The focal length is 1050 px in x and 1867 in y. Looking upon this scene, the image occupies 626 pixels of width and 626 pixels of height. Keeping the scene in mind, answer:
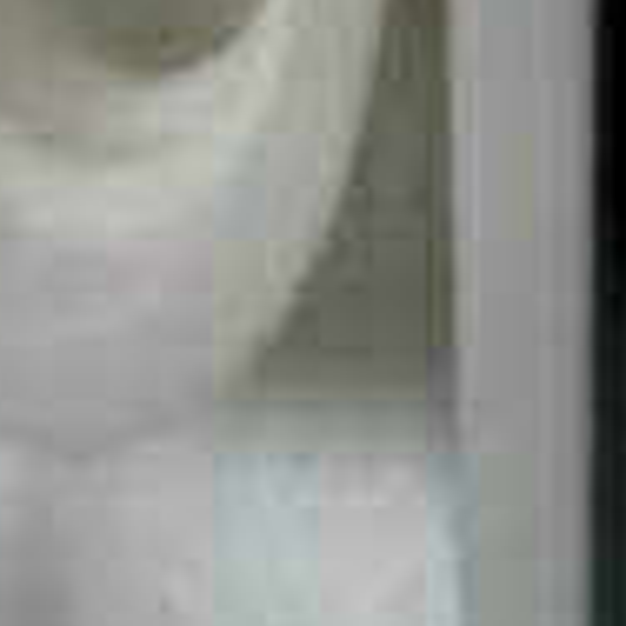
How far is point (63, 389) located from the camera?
75 mm

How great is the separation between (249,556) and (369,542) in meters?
0.01

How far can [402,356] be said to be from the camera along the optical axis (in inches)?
3.42

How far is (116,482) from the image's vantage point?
9.2 centimetres

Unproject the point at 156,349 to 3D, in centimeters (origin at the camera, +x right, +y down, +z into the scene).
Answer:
(-1.1, 0.1, 7.4)

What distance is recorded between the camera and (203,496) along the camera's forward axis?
9.2 cm

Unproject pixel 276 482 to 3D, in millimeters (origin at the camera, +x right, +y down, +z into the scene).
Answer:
(-3, 8, 91)

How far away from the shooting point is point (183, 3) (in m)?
0.08

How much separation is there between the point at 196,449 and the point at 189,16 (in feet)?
0.07

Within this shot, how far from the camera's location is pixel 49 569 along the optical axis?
9.5cm

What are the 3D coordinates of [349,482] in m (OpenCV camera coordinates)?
(0.003, 0.008, 0.090)

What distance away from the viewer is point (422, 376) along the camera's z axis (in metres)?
0.09

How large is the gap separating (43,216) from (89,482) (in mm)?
20

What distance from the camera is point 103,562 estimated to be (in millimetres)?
94

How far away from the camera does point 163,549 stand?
93mm
